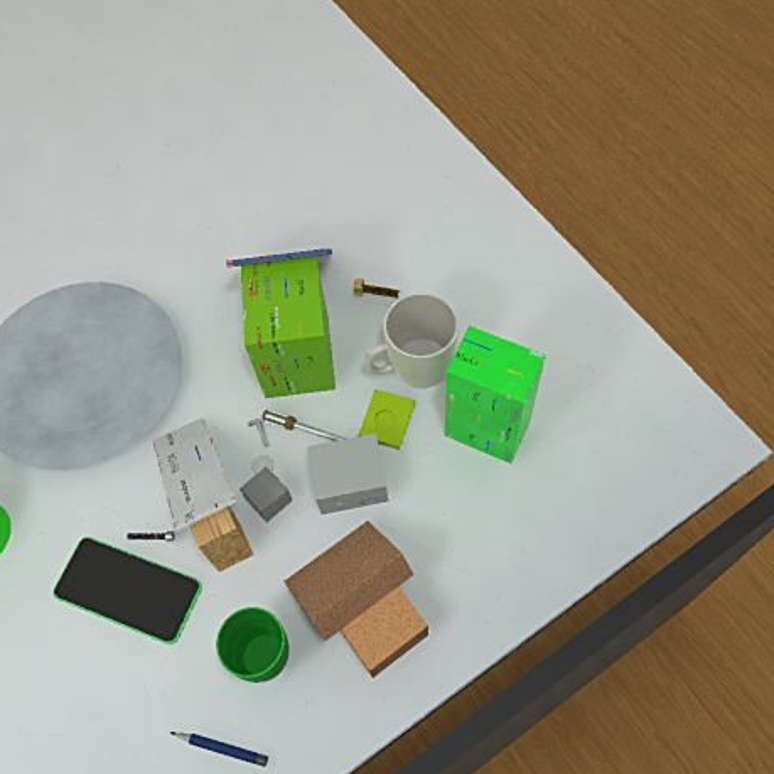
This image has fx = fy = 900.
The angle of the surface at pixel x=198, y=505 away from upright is 54 degrees.
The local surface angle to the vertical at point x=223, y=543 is 1 degree.
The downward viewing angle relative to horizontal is 64 degrees.
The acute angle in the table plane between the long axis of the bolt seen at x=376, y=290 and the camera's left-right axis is 12 degrees.
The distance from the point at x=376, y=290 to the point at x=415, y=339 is 8 centimeters.
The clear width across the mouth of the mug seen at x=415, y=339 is 8 centimeters.
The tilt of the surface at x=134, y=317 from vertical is 77 degrees.
